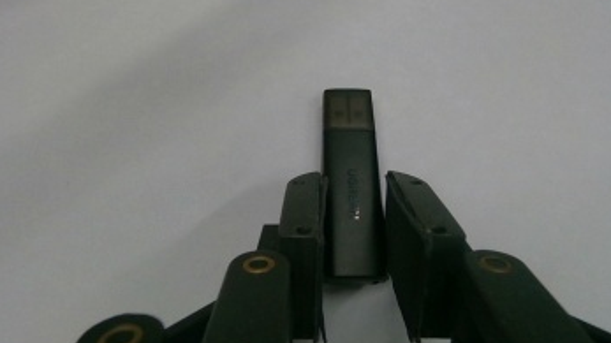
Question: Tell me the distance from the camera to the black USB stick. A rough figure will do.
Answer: 9 centimeters

